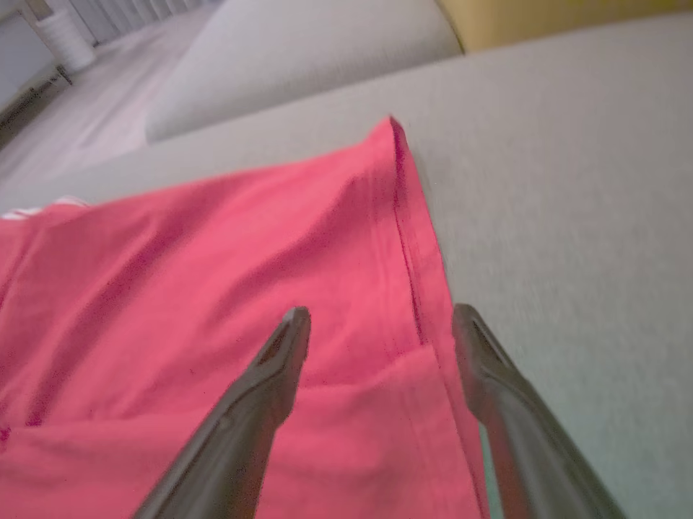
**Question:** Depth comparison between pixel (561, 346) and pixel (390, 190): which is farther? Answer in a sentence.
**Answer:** For pixel (561, 346) versus pixel (390, 190), the deeper object is pixel (390, 190).

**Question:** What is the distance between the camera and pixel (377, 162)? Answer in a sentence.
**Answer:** Looking through the camera, pixel (377, 162) is about 0.221 metres away.

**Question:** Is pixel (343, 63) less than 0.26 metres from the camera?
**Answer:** no

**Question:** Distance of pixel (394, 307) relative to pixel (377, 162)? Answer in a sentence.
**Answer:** Measured in 3D, the distance from pixel (377, 162) to pixel (394, 307) is 0.095 metres.

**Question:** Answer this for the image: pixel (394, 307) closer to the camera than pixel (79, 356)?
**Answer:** yes

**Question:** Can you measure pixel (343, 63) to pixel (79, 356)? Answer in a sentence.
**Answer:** Measured in 3D, the distance from pixel (343, 63) to pixel (79, 356) is 0.509 metres.

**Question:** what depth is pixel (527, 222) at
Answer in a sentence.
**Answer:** Pixel (527, 222) appears at a camera distance of 0.197 metres.

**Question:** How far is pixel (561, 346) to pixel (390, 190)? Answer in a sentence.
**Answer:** The vector from pixel (561, 346) to pixel (390, 190) has a length of 0.128 metres.

